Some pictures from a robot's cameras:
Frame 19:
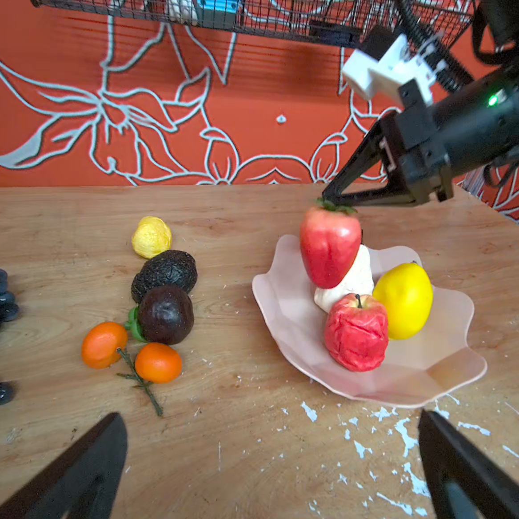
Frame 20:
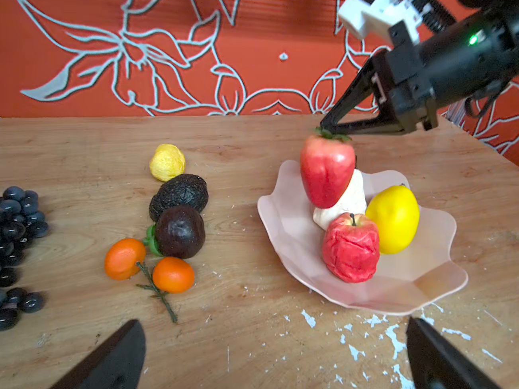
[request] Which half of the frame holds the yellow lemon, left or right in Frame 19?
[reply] Right.
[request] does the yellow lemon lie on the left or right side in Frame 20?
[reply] Right.
